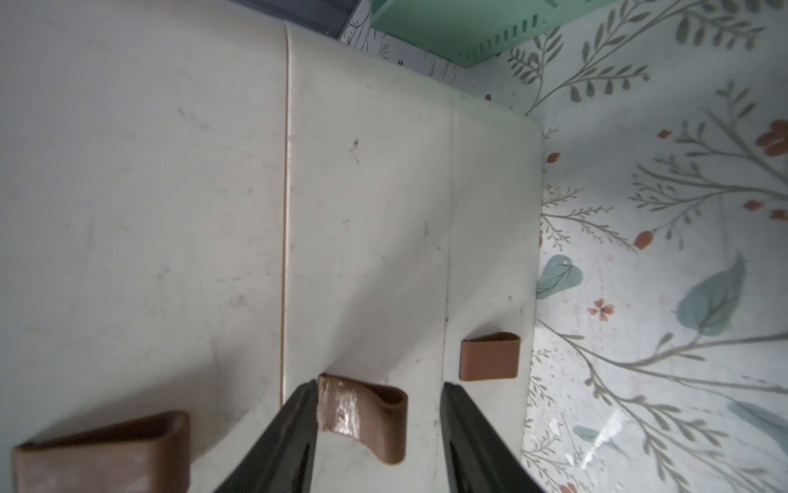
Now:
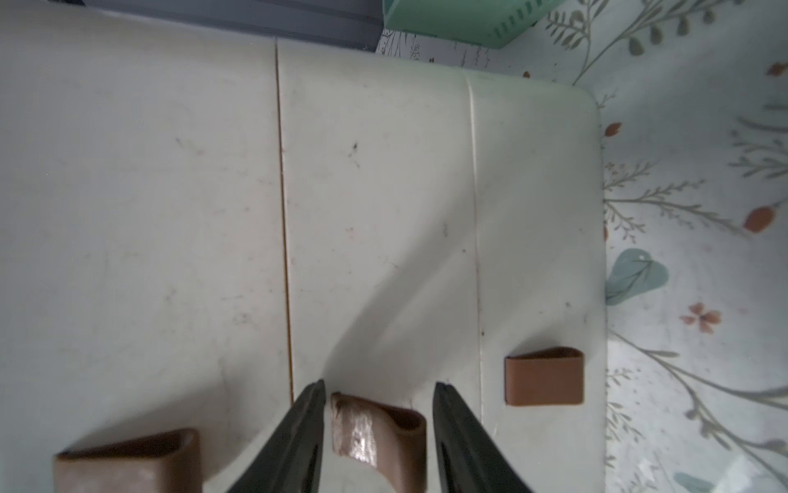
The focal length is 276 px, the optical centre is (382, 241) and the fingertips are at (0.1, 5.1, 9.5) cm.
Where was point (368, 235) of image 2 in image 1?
[361, 228]
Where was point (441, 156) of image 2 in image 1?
[427, 163]
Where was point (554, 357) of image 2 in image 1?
[498, 340]
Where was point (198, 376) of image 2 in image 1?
[188, 357]
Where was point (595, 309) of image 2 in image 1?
[529, 302]
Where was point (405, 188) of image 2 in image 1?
[396, 188]
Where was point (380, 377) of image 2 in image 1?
[362, 359]
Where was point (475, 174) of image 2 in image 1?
[453, 182]
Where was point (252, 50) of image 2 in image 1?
[264, 32]
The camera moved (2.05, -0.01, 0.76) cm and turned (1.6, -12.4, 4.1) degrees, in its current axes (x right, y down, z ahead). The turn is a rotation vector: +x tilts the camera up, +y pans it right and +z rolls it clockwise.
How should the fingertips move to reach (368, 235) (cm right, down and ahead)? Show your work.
In image 1: (361, 228)
Lens distortion: small
With the camera's turn undone = (361, 228) rotated by (-1.6, 12.4, -4.1) degrees = (420, 235)
Disparity in x = 420 - 368 = 52 px
Pixels from centre = 420 - 382 = 38 px
Depth = (focal length × move right - pixels from centre × move ahead) / disparity = (276 × 2.05 - 38 × 0.76) / 52 = (565.8 - 28.88) / 52 = 536.92 / 52 = 10.3 cm
Right of the camera = (x - centre x) × depth / focal length = (368 - 382) × 10.3 / 276 = -0.5 cm
Down from the camera = (y - centre y) × depth / focal length = (235 - 241) × 10.3 / 276 = -0.2 cm
From the fingertips = (right, down, depth) - fingertips = (-0.5, -0.2, 10.3) - (0.1, 5.1, 9.5) = (-0.6, -5.3, 0.8) cm
Between the fingers? no
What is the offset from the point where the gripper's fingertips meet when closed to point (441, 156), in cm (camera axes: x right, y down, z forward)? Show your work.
In image 1: (427, 163)
Lens distortion: small
With the camera's turn undone = (427, 163) rotated by (-1.6, 12.4, -4.1) degrees = (485, 162)
Disparity in x = 485 - 441 = 44 px
Pixels from centre = 485 - 382 = 103 px
Depth = (focal length × move right - pixels from centre × move ahead) / disparity = (276 × 2.05 - 103 × 0.76) / 44 = (565.8 - 78.28) / 44 = 487.52 / 44 = 11.1 cm
Right of the camera ≈ 2.4 cm
Down from the camera ≈ -3.2 cm
From the fingertips = (right, down, depth) - fingertips = (2.4, -3.2, 11.1) - (0.1, 5.1, 9.5) = (2.3, -8.3, 1.6) cm
Between the fingers? no
